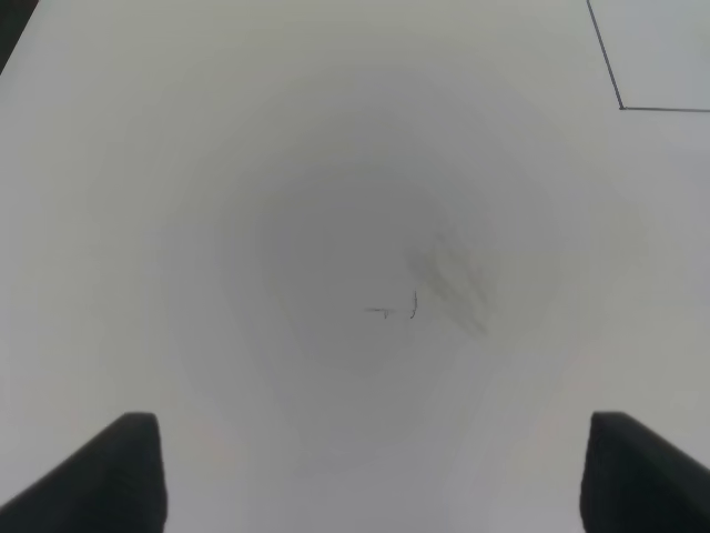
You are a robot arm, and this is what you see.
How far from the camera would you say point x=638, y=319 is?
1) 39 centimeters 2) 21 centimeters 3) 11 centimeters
1)

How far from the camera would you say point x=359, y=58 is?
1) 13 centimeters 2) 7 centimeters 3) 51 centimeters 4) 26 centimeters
3)

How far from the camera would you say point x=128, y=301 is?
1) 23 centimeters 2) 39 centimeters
2)

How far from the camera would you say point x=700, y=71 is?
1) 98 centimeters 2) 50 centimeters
2)

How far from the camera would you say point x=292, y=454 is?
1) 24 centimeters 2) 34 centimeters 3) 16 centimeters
2)

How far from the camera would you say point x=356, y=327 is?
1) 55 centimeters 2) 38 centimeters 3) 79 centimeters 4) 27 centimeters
2)

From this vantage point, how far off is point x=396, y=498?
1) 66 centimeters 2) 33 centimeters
2)

